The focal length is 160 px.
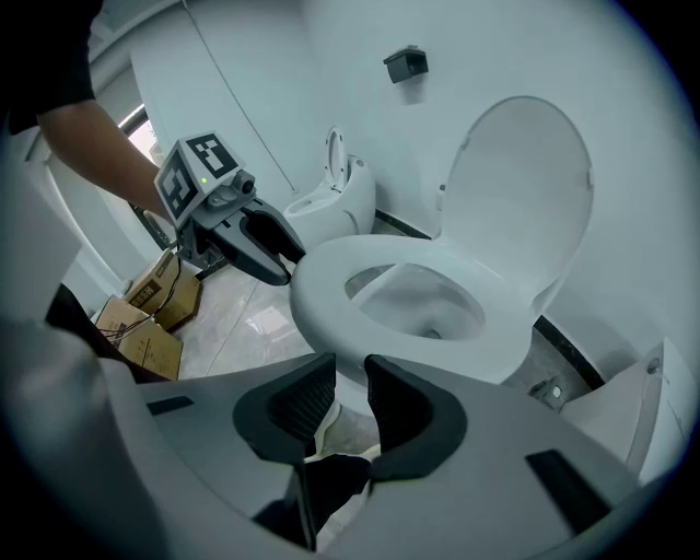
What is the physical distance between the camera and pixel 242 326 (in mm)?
1005

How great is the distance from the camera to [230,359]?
0.845 meters

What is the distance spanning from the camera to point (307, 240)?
1094 mm

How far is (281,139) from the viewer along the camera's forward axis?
1.196 m

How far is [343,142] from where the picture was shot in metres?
0.800

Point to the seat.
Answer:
(327,302)

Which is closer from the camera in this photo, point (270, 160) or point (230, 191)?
point (230, 191)

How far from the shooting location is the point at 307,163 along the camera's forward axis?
141.3 centimetres

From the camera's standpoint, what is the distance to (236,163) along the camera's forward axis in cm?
16.0

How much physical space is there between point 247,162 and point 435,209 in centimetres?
163.6

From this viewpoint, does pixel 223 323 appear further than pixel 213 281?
No

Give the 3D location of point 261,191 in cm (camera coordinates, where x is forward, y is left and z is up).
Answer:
(144.8, 88.5, 85.2)

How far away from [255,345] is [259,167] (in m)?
1.529

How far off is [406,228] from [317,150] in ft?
3.686

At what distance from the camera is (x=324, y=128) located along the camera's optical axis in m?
1.225

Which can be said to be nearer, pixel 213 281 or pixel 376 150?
pixel 376 150

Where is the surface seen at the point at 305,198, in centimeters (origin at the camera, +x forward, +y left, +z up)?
(117.1, 33.9, 59.5)

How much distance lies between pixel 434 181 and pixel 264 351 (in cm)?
133.6
